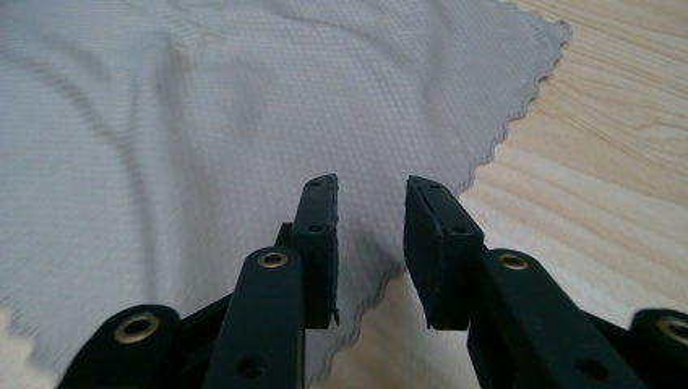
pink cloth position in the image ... not in the image
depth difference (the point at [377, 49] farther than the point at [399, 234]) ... 4.1 cm
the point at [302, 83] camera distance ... 15.3 cm
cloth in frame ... YES
